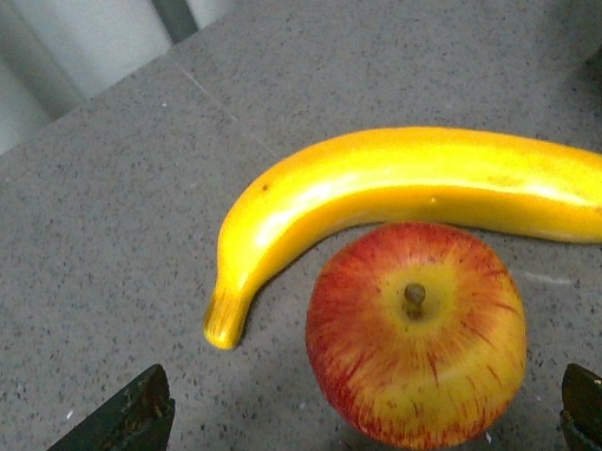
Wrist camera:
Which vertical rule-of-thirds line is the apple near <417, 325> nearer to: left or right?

right

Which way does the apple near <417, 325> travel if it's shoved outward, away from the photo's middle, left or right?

right

